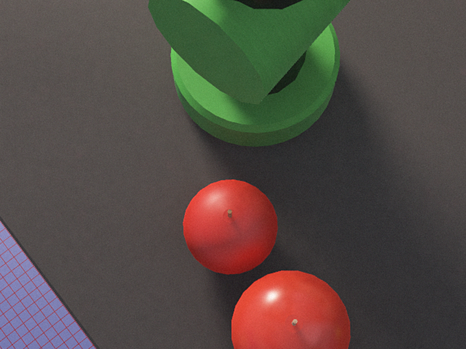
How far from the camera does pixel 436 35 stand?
574mm

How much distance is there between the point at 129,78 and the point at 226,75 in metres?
0.13

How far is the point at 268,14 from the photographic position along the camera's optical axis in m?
0.42

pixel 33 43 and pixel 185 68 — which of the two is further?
pixel 33 43

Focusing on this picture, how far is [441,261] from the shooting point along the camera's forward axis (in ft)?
1.72

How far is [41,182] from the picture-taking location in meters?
0.54

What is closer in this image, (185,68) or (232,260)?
(232,260)

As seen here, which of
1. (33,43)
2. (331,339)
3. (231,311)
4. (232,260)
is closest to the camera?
(331,339)

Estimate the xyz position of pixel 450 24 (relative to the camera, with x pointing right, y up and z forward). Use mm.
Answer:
(161, 111, 577)

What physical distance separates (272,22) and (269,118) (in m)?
0.11

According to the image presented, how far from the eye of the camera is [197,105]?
52.2cm

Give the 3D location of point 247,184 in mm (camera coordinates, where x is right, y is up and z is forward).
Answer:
(9, -6, 496)

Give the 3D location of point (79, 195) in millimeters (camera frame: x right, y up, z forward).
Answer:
(-106, -14, 539)

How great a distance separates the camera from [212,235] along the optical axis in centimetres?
47.5

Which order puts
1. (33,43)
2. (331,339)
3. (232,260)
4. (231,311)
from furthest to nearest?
(33,43), (231,311), (232,260), (331,339)

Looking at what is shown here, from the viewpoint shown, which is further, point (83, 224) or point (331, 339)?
point (83, 224)

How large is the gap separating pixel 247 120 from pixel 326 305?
0.14 metres

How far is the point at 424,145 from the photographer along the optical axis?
0.55 meters

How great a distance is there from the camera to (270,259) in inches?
20.63

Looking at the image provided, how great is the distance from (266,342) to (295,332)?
1.8cm

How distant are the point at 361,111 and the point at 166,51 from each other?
14.9 centimetres

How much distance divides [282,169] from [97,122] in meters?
0.14

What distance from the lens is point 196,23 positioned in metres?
0.43
